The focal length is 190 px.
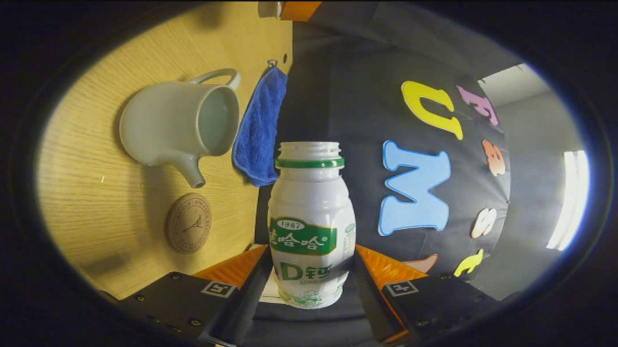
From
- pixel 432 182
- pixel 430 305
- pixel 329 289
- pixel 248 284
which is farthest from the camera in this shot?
pixel 432 182

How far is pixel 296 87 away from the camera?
663 mm

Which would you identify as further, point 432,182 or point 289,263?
point 432,182

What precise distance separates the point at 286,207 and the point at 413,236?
557mm

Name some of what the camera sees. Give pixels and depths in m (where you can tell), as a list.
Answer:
- white water bottle (309, 212)
- teapot (177, 123)
- round brown coaster (189, 222): 0.197 m

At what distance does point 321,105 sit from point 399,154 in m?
0.323

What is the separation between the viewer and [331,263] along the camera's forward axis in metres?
0.104

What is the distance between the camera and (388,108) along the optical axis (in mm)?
641

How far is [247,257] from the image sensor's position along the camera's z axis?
0.113 meters

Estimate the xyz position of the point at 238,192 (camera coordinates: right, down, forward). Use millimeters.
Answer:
(-146, 42, 371)

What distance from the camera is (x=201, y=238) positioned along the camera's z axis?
0.222 meters

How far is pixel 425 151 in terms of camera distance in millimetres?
590

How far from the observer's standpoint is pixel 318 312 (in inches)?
15.88

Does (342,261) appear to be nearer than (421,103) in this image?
Yes

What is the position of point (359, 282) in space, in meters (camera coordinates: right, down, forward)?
(0.035, 0.079, 0.101)

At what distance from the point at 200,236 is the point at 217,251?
0.245 ft

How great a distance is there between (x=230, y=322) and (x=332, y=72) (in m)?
0.853

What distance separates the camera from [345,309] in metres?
0.405
